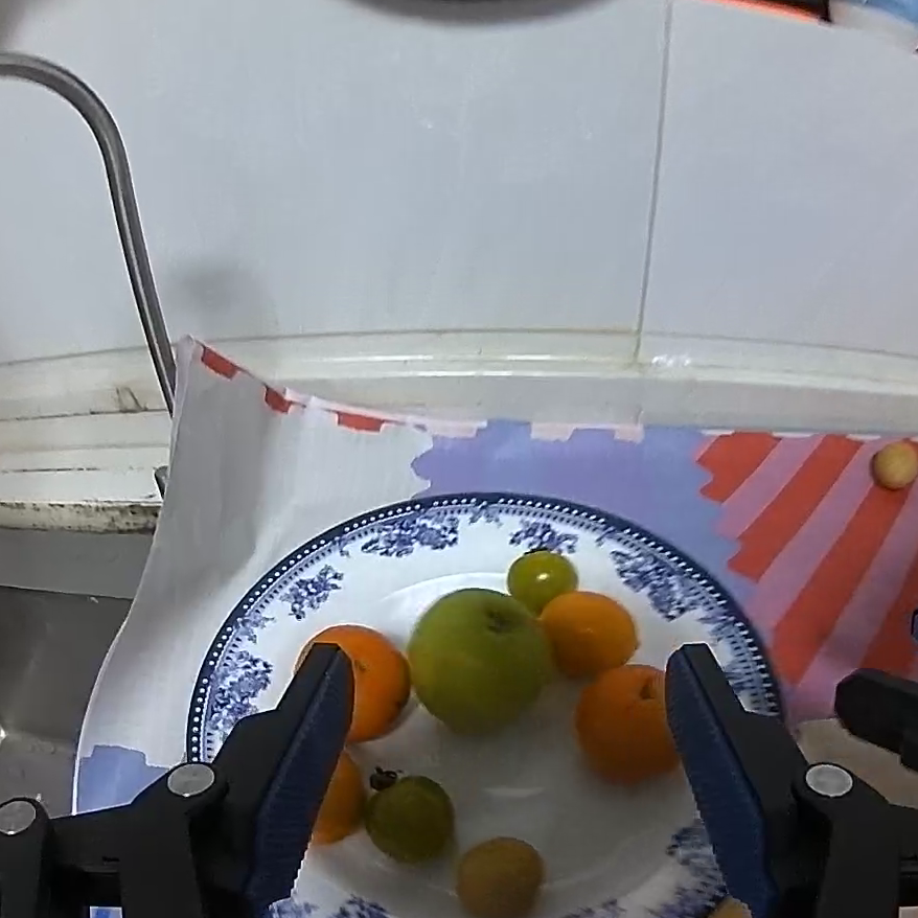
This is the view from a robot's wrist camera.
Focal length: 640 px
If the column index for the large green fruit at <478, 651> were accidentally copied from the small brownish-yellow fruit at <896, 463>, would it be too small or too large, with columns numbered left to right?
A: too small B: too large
B

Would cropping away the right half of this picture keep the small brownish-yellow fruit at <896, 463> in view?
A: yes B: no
B

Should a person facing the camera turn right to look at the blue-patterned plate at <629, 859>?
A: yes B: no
B

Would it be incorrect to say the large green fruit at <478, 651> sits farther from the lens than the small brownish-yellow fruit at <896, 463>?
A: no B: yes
B

